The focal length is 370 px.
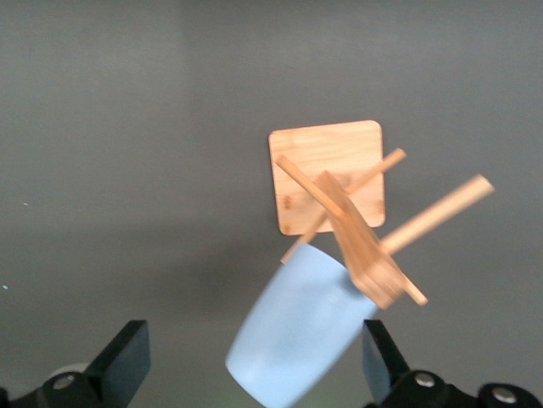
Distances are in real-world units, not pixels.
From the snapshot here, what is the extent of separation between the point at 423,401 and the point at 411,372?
1.4 cm

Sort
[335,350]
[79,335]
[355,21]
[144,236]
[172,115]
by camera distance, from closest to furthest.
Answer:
[335,350]
[355,21]
[172,115]
[144,236]
[79,335]

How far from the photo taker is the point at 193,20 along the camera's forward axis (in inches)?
19.81

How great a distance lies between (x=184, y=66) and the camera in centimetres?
51.9

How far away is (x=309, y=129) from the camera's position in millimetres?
530

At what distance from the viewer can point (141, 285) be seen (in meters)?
0.606

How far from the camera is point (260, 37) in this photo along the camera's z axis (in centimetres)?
50.7

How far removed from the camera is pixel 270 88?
52.3 centimetres

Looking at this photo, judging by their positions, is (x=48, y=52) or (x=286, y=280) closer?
(x=286, y=280)

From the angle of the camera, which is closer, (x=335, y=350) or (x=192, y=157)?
(x=335, y=350)

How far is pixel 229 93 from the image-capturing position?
527mm

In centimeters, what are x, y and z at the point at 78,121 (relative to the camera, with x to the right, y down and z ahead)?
(-28.9, -12.4, 54.2)

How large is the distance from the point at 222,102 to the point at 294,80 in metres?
0.108

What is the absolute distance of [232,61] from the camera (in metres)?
0.516

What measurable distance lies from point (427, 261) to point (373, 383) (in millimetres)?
500

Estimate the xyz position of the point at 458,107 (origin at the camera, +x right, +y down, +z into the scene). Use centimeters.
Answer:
(27.1, -13.9, 52.3)

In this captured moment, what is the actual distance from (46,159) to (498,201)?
0.699 meters

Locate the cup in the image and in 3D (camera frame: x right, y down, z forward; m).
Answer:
(298, 339), at (0.019, 0.093, 0.248)
